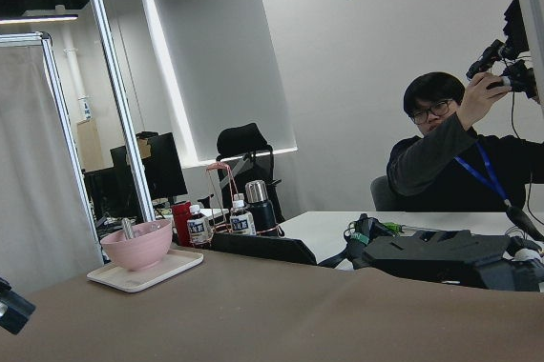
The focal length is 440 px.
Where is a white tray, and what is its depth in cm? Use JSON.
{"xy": [176, 261], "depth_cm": 116.8}
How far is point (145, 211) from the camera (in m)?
1.406
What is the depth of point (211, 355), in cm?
63.5
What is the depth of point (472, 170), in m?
1.371
